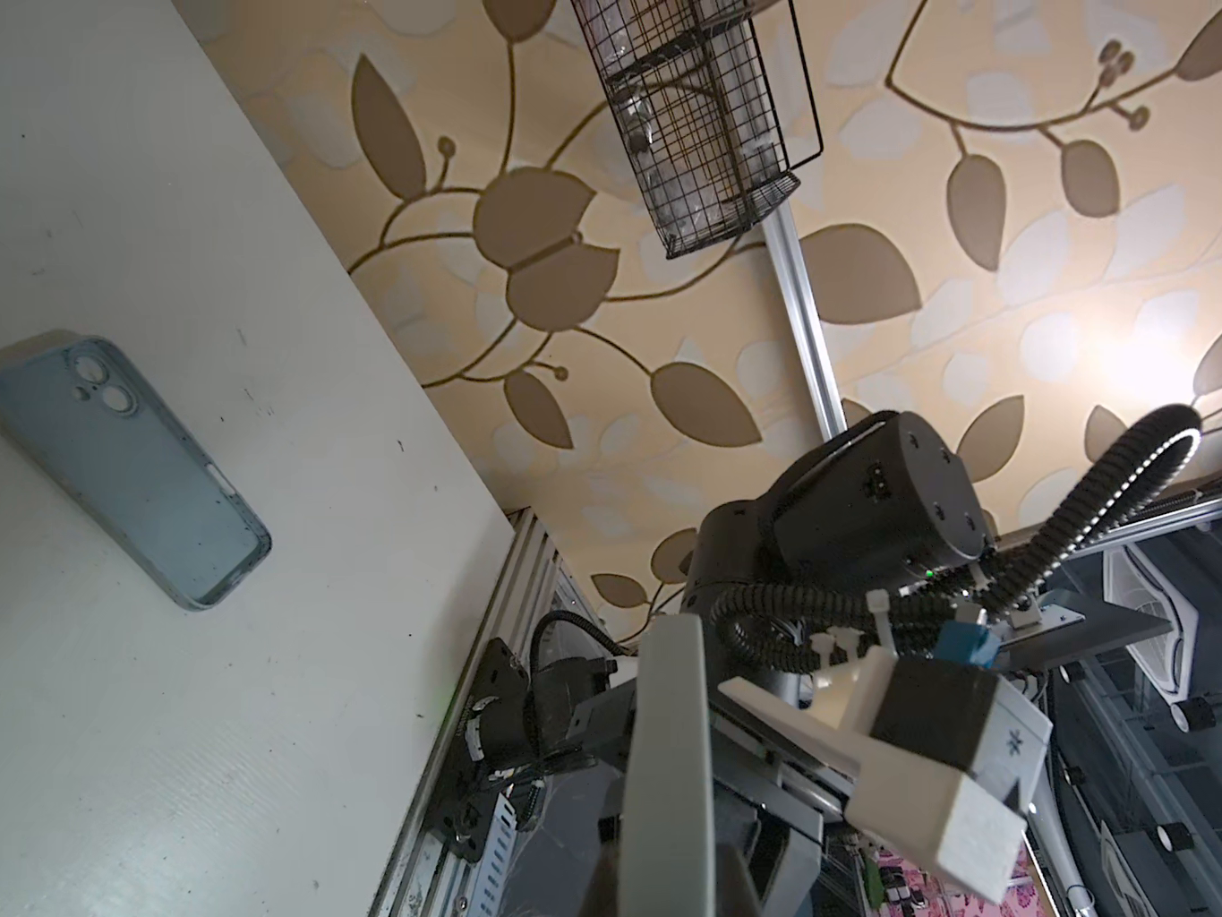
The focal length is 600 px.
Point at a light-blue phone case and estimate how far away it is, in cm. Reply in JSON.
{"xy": [129, 464], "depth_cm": 34.8}
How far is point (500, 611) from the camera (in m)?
0.664
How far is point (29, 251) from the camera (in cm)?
33.5
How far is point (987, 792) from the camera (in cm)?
14.0
